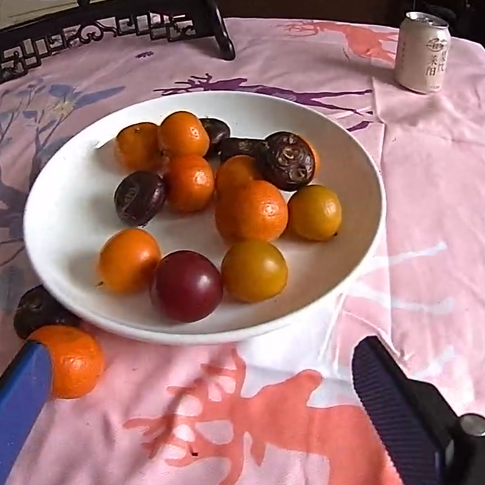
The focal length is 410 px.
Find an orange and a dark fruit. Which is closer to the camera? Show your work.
Orange: pixel (76, 356), depth ≈ 19.1 cm
Dark fruit: pixel (186, 285), depth ≈ 21.2 cm
Compare the depths: 19.1 < 21.2
Closer to the camera: orange
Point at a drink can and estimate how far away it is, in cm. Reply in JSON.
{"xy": [421, 58], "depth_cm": 38.8}
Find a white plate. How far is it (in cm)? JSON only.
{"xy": [69, 216], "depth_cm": 29.6}
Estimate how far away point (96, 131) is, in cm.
34.3
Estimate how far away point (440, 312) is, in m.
0.22
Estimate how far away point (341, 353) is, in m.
0.21
